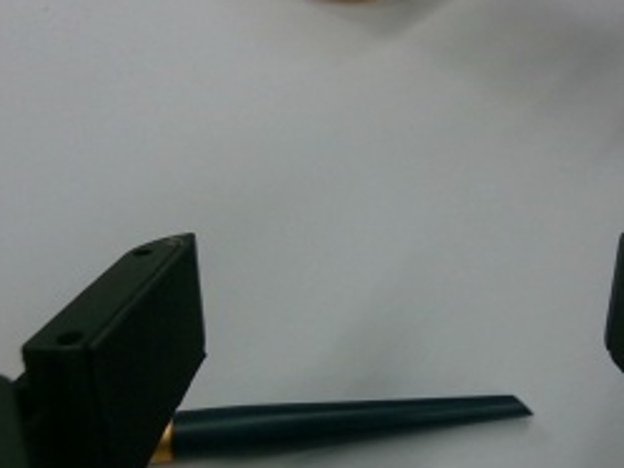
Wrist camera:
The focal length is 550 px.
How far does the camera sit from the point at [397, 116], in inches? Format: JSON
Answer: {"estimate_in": 10}
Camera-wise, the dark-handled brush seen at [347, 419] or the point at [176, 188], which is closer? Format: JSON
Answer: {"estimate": "dark-handled brush seen at [347, 419]"}
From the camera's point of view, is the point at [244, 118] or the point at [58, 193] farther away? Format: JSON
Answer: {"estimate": "point at [244, 118]"}
